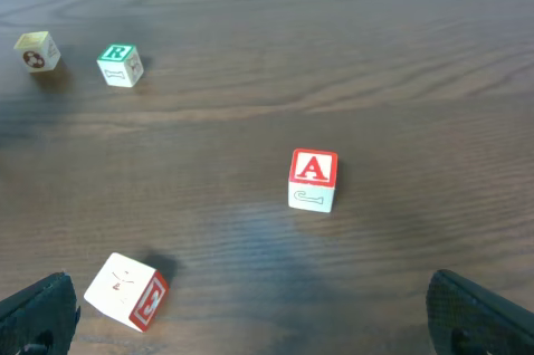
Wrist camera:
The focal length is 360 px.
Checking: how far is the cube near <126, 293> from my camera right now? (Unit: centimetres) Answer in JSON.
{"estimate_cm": 19.7}

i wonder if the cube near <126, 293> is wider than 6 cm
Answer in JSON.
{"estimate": false}

